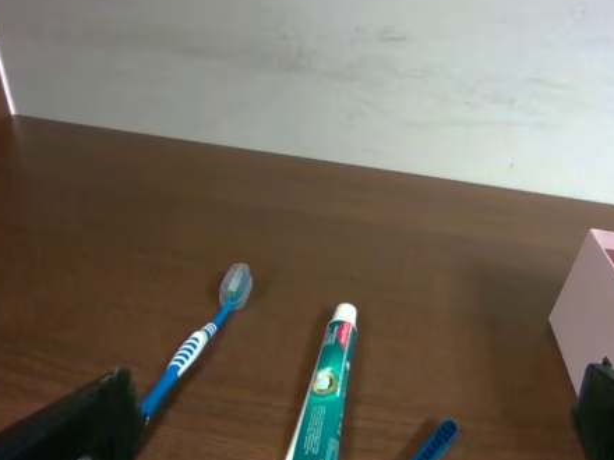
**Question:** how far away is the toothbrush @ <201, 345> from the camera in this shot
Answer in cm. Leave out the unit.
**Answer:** 31.4

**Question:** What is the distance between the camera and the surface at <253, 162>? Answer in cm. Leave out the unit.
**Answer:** 61.1

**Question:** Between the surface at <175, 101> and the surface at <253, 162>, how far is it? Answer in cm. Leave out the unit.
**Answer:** 13.9

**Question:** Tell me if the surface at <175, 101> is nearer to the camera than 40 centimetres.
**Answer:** no

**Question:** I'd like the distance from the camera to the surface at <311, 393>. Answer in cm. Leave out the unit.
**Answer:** 27.9

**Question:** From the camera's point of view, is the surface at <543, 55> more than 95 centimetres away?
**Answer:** no

